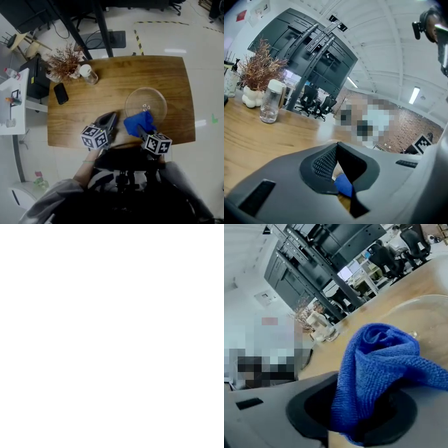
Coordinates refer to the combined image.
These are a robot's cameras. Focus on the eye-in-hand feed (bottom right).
The distance from the plate at 445,330 to pixel 334,263 is 77.0 centimeters.
Out of the plate at 445,330 and pixel 305,332, closest to the camera is the plate at 445,330.
Checking pixel 334,263 against pixel 374,332, the one with less depth is pixel 374,332.
The depth at pixel 407,267 is 158.4 centimeters.
